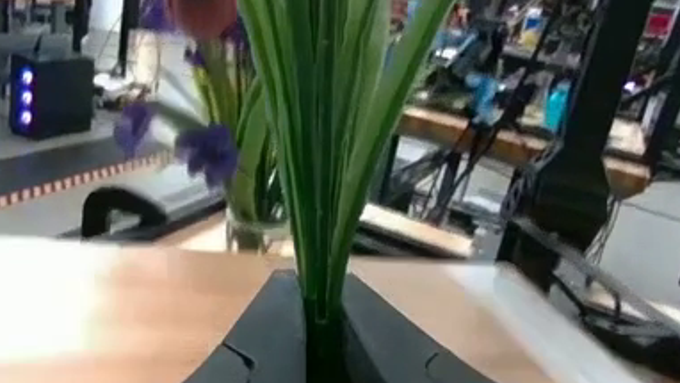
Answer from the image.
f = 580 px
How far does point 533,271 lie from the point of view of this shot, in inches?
approx. 25.4 inches

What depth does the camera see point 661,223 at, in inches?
approx. 153.9 inches

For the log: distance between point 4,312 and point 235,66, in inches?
approx. 6.6 inches

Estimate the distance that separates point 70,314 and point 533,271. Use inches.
approx. 20.5 inches

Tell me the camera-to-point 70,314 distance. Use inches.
approx. 9.3 inches

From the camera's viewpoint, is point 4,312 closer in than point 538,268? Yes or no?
yes

